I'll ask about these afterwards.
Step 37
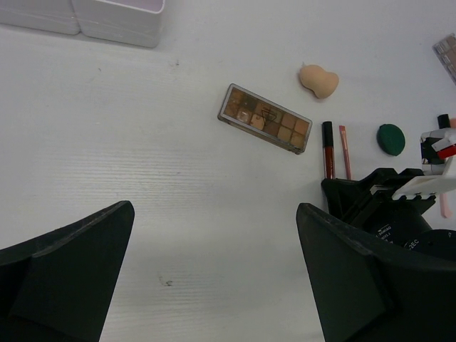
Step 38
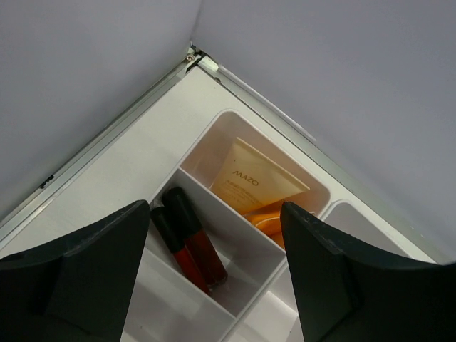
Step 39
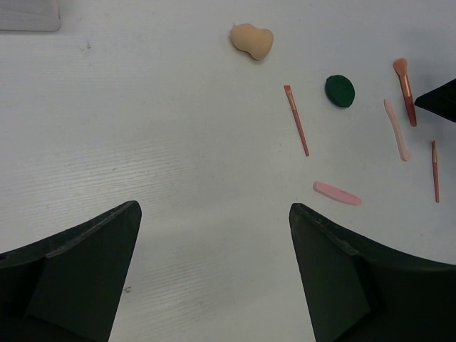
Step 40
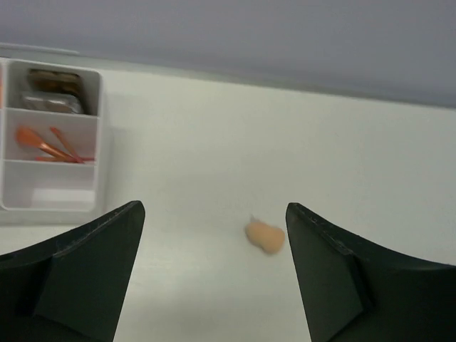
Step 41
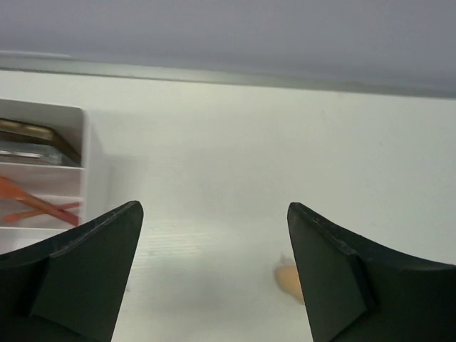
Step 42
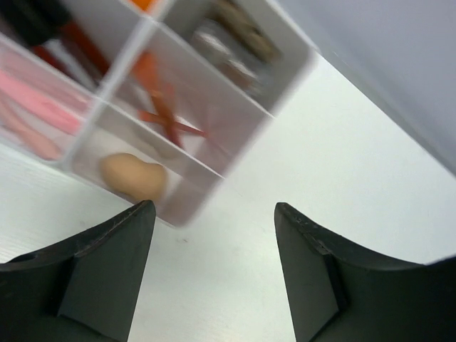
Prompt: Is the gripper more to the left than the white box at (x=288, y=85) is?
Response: yes

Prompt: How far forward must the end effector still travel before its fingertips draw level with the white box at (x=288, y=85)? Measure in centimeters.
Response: In the pointing direction, the distance still to close between the jaws and the white box at (x=288, y=85) is 8.7 centimeters.

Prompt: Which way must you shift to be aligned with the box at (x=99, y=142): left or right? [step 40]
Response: Relative to the gripper, the box at (x=99, y=142) is on the left.

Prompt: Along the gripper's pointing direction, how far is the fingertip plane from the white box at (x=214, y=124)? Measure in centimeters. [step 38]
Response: The along-axis distance from the fingertips to the white box at (x=214, y=124) works out to 5.9 centimeters.

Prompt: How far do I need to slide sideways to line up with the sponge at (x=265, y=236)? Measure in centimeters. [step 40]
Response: Compared with the fingertips, the sponge at (x=265, y=236) sits off to the side by 6.0 centimeters to the right.

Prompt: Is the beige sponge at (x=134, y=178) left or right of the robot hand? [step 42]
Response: With respect to the fingers, the beige sponge at (x=134, y=178) is located on the left.

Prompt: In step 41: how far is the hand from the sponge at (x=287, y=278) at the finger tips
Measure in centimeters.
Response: Straight-line range from the fingertips to the sponge at (x=287, y=278): 21.1 centimeters.

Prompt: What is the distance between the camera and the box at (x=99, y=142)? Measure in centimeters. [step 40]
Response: The box at (x=99, y=142) has a depth from the camera of 31.7 centimeters.

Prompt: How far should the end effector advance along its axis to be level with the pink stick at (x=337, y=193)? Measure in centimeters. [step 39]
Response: For the fingertips to be even with the pink stick at (x=337, y=193), the arm must advance 14.7 centimeters.

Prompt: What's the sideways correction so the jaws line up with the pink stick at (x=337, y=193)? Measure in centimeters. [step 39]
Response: The lateral move that lines the hand up with the pink stick at (x=337, y=193) is 16.2 centimeters to the right.

